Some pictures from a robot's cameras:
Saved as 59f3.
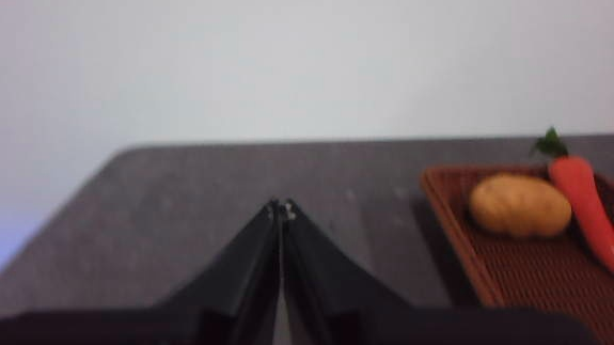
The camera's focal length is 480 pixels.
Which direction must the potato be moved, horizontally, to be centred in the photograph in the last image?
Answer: Left
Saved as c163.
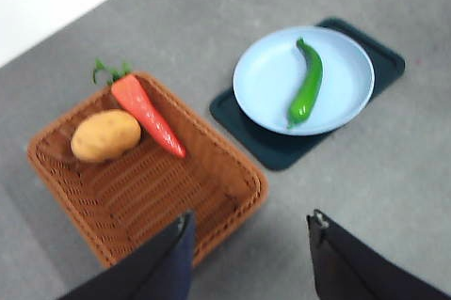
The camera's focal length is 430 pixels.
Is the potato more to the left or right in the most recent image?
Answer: Left
